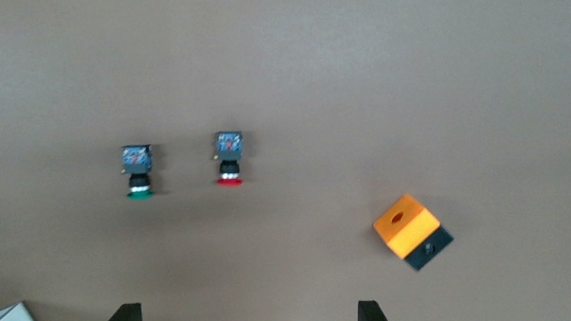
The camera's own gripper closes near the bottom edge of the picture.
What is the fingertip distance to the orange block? Approx. 39.3 cm
